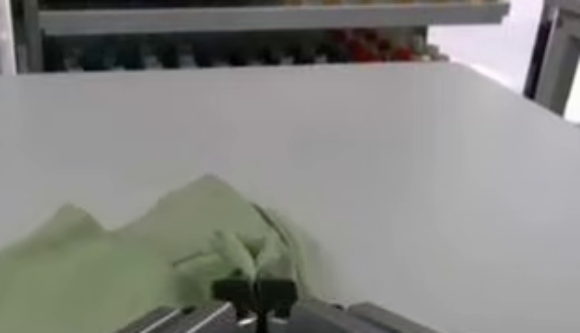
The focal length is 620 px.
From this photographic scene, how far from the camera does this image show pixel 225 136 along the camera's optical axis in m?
0.433

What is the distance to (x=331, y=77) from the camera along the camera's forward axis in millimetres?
563

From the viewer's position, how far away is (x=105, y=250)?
28.0 centimetres

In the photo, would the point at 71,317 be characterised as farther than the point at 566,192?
No

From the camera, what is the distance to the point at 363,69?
592 millimetres

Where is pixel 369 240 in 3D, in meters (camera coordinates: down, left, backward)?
(0.039, -0.041, -0.333)

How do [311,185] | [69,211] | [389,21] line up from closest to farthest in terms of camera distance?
1. [69,211]
2. [311,185]
3. [389,21]

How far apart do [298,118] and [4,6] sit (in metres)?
0.586

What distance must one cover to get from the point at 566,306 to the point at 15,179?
0.302 m

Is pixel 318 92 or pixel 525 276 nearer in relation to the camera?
pixel 525 276

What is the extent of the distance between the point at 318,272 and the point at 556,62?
0.942m

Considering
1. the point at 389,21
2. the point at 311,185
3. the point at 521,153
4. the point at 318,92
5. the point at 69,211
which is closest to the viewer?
the point at 69,211

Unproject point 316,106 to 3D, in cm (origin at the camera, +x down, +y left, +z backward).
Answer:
(-4.7, -2.1, -49.5)

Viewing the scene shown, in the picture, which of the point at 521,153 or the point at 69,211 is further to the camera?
the point at 521,153

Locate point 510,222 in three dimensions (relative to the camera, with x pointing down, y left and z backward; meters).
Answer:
(0.032, -0.125, -0.362)

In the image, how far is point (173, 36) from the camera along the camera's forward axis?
4.144ft

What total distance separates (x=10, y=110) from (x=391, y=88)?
31.6 centimetres

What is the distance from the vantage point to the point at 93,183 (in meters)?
0.358

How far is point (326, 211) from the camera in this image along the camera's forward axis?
35.4 centimetres

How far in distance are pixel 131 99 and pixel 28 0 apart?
1.809 feet

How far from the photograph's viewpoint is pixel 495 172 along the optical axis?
418 mm

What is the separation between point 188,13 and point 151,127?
0.641m

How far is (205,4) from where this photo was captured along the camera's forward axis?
1055 mm
